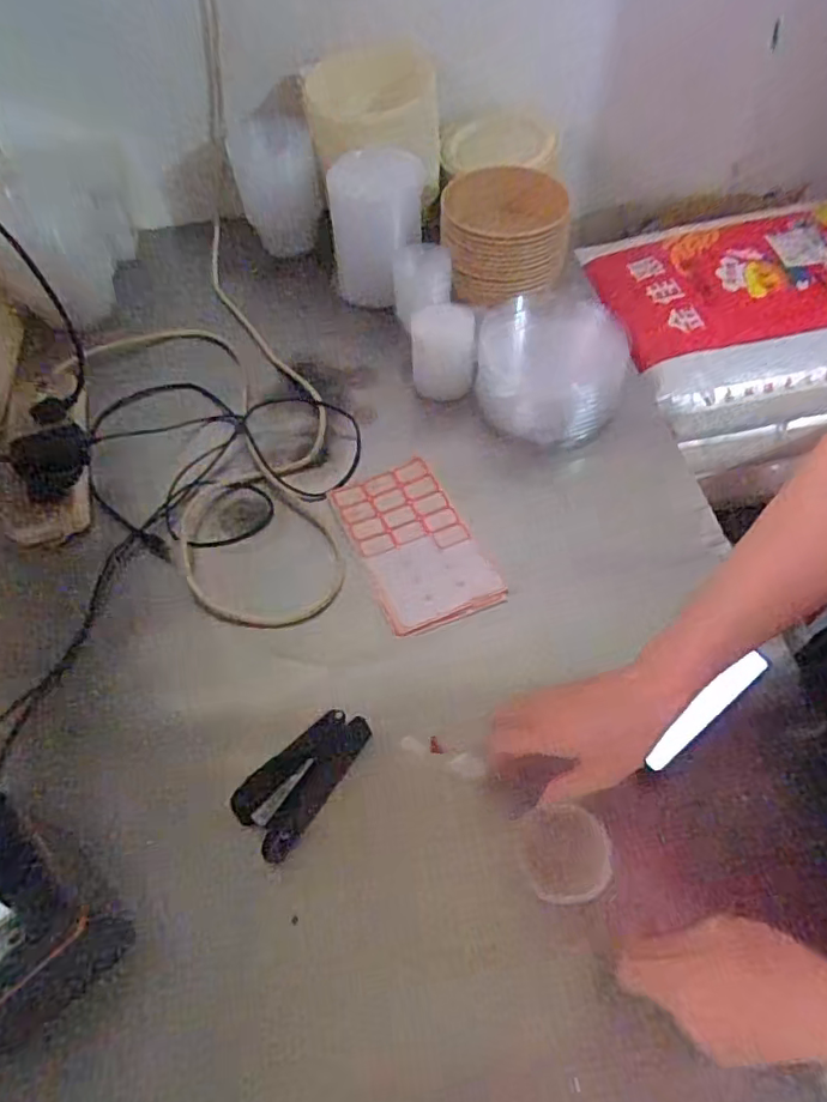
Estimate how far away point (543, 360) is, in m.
0.744
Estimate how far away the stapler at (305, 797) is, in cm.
56.0
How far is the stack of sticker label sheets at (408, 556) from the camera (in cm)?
72.0
